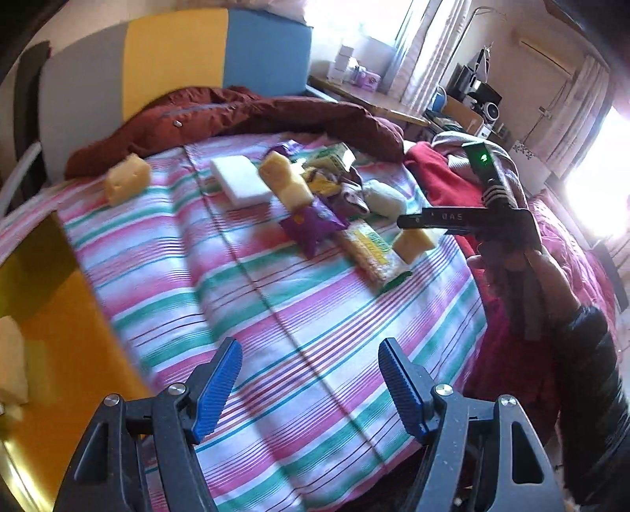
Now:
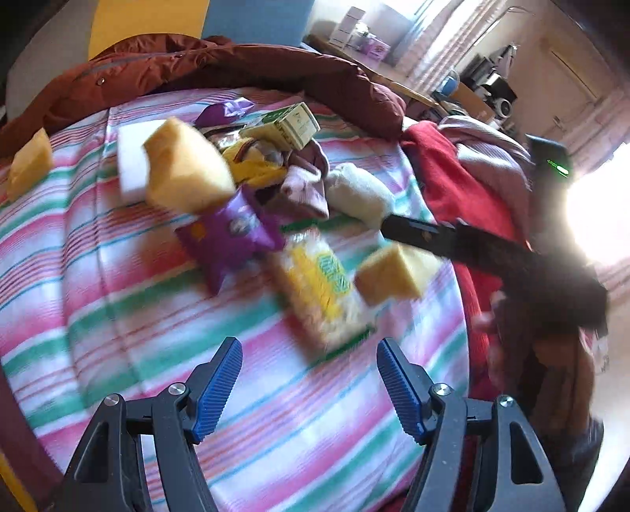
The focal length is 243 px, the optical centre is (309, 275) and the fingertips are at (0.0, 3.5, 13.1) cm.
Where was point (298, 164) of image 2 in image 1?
[346, 182]
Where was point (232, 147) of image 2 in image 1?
[304, 174]
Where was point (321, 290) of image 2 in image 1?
[374, 249]
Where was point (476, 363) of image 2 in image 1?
[487, 301]
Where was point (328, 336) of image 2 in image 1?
[383, 274]
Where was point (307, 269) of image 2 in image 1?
[363, 239]
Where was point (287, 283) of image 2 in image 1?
[353, 249]
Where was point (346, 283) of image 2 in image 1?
[387, 247]
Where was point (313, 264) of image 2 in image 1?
[366, 237]
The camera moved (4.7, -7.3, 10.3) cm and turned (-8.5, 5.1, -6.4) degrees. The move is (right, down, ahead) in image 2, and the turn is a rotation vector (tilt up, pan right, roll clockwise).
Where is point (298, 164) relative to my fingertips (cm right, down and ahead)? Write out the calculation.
Match in image 1: (346, 182)
Lens distortion: too large to triangulate
Depth ≈ 18.8 cm
Right of the camera ≈ -0.9 cm
Down from the camera ≈ -9.2 cm
From the fingertips = (right, down, depth) - fingertips = (-0.9, -9.2, 18.8) - (0.0, 3.5, 13.1) = (-0.9, -12.7, 5.7) cm
Between the fingers? no
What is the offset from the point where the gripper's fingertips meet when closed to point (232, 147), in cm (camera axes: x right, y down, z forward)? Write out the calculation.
Match in image 1: (304, 174)
Lens distortion: too large to triangulate
Depth ≈ 17.5 cm
Right of the camera ≈ -6.4 cm
Down from the camera ≈ -10.6 cm
From the fingertips = (right, down, depth) - fingertips = (-6.4, -10.6, 17.5) - (0.0, 3.5, 13.1) = (-6.4, -14.1, 4.4) cm
Between the fingers? no
